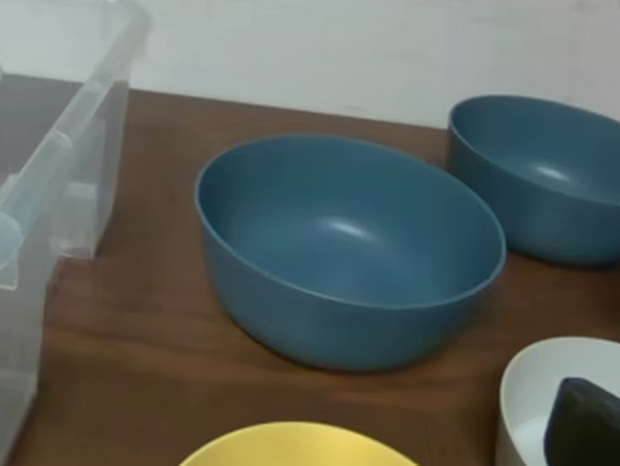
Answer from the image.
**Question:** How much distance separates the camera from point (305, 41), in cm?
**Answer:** I'd say 57.1 cm.

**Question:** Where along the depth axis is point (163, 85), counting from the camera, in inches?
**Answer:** 23.2 in.

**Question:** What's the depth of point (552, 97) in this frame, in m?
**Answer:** The camera is 0.607 m from point (552, 97).

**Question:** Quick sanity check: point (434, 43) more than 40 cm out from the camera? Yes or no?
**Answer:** Yes

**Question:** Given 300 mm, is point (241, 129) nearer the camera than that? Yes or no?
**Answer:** No

